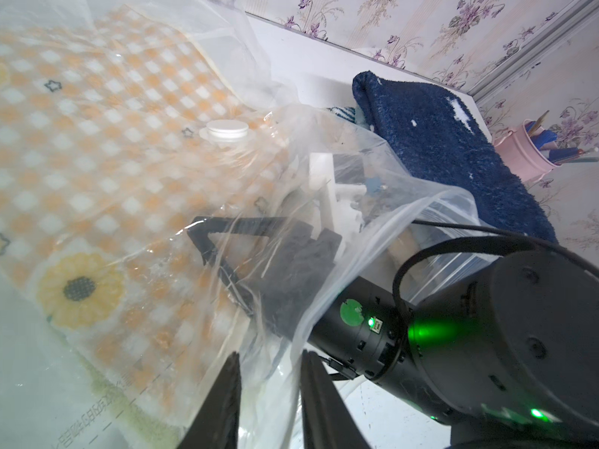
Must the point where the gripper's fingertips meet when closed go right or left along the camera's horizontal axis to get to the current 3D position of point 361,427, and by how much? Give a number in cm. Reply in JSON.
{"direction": "right", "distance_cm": 7.2}

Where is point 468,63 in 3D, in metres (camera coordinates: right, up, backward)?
(0.433, 0.391, -0.694)

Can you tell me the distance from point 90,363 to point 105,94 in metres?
0.242

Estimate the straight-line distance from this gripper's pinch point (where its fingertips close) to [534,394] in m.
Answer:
0.090

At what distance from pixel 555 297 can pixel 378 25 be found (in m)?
0.611

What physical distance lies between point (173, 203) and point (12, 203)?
119 millimetres

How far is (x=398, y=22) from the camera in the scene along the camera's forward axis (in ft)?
1.819

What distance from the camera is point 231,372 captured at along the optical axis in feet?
0.262

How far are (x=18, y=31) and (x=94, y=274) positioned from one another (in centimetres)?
26.8

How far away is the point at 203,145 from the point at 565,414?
0.935ft

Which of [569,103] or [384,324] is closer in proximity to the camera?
[384,324]

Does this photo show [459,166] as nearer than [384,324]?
No

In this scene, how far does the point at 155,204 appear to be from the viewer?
0.207 metres

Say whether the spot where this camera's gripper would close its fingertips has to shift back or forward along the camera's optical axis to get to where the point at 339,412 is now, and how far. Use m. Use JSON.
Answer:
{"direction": "back", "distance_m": 0.028}

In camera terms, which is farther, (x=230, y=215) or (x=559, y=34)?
(x=559, y=34)

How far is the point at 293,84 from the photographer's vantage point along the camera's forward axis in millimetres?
419

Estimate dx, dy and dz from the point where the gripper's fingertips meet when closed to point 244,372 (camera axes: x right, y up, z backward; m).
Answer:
(-0.028, -0.043, -0.070)

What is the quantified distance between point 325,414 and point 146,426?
0.187 m

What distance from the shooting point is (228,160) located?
258 millimetres

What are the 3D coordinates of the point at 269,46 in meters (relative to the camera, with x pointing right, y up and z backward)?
(-0.054, 0.292, -0.433)

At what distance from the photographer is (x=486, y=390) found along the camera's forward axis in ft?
0.365

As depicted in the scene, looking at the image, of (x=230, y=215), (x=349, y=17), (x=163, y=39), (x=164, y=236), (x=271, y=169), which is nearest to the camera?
(x=164, y=236)

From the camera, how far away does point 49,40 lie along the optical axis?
241 mm

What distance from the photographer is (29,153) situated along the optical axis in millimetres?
192

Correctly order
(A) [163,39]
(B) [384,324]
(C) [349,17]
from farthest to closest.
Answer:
(C) [349,17]
(A) [163,39]
(B) [384,324]

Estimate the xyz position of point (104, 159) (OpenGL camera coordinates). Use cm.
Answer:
(-17.8, 5.6, -21.1)

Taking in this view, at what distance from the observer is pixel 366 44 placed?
0.579m
